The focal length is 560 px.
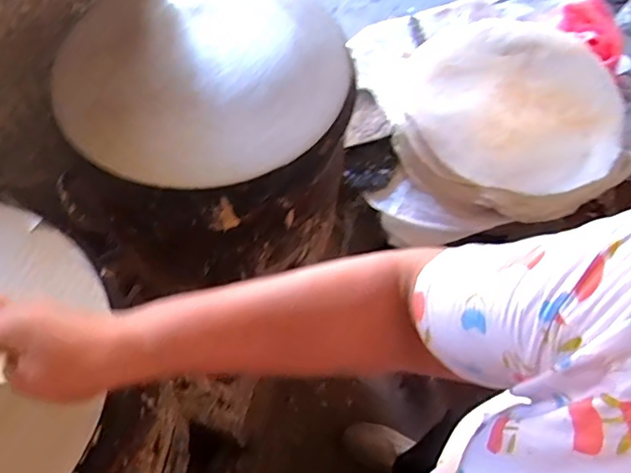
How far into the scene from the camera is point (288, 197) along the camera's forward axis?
2.314 feet

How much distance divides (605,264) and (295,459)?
1.15 metres

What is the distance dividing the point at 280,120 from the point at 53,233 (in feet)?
0.95

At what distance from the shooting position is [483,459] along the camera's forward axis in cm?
36.5

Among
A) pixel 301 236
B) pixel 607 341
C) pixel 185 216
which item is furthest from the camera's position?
pixel 301 236

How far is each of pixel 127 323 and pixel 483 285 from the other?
0.23m

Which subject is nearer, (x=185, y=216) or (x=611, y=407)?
(x=611, y=407)

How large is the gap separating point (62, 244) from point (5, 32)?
0.45 meters

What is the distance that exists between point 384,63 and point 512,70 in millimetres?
242

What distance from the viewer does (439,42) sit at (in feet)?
3.51

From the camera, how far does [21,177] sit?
113.8 cm

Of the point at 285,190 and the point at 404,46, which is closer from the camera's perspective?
the point at 285,190

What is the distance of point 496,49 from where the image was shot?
3.309 feet

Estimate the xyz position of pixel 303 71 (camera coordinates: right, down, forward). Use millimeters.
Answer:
(-16, -213, 726)

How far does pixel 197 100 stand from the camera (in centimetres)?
68.8

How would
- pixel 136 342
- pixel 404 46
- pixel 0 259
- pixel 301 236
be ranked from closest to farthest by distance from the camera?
pixel 136 342 < pixel 0 259 < pixel 301 236 < pixel 404 46

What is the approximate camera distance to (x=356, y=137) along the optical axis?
0.98 m

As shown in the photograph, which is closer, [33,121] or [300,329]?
[300,329]

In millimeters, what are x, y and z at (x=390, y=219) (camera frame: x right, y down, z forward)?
(123, -28, 932)

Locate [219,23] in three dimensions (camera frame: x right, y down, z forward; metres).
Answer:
(-0.131, -0.290, 0.763)

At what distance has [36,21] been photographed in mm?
849

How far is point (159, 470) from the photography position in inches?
29.76

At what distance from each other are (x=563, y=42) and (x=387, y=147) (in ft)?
1.19
